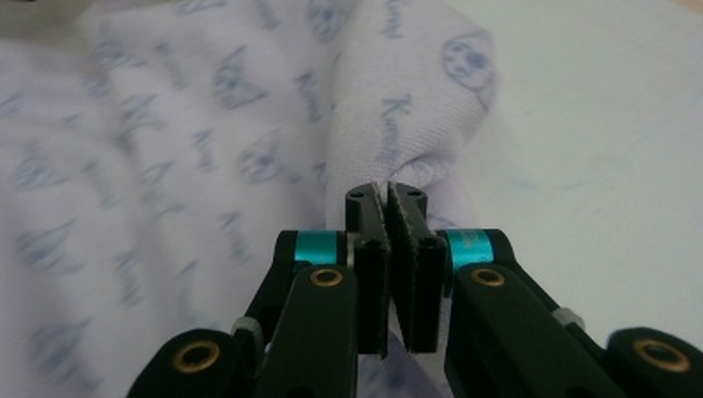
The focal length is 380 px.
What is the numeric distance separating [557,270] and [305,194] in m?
0.12

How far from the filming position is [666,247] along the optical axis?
0.17m

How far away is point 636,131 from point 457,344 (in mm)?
201

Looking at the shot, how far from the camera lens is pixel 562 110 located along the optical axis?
8.48 inches

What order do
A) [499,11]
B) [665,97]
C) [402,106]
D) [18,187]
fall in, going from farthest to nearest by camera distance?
[499,11] → [665,97] → [18,187] → [402,106]

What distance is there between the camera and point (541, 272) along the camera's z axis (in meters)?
0.16

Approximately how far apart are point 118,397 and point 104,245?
0.221 ft

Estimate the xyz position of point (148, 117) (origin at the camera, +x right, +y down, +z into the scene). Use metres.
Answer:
(-0.113, -0.046, 0.211)

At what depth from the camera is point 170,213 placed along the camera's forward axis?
18.0 cm

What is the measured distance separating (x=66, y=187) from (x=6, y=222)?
0.03 metres

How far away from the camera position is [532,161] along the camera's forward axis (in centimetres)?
19.6

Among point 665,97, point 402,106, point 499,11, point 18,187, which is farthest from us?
point 499,11

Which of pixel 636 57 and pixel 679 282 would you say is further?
pixel 636 57

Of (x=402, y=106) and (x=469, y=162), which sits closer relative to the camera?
(x=402, y=106)

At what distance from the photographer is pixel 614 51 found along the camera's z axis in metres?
0.24

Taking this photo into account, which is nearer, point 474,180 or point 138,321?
point 138,321

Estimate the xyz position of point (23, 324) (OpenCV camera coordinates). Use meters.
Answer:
(-0.134, 0.052, 0.152)

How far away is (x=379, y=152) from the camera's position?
0.12m

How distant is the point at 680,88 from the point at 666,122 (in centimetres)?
3.3

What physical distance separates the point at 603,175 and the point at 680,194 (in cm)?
3.4

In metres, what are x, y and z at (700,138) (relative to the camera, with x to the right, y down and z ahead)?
(0.182, -0.032, 0.204)

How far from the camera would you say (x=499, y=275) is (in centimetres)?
6.9

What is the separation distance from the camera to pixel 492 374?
2.14 inches
